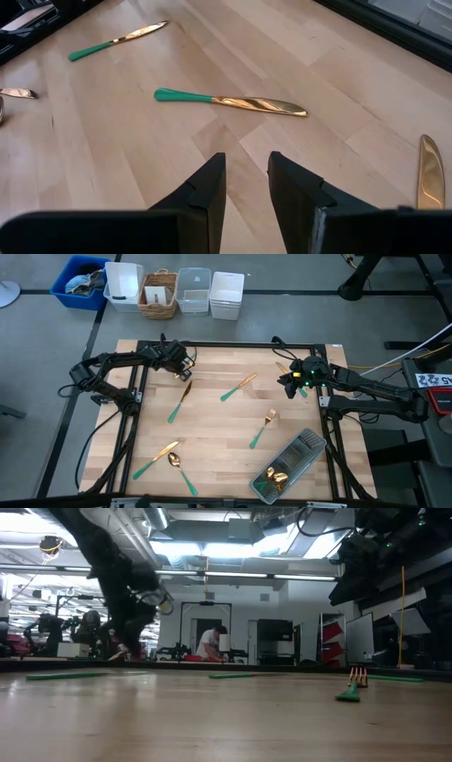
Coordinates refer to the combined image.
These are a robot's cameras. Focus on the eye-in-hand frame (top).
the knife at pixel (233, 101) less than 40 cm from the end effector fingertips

Yes

